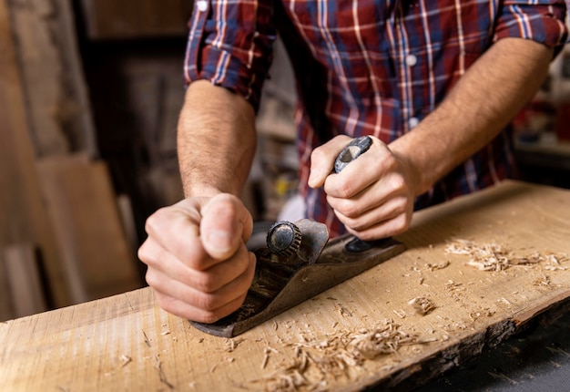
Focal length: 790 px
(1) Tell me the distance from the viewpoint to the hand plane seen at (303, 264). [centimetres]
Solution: 69.9
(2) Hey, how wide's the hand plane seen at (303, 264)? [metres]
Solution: 0.073
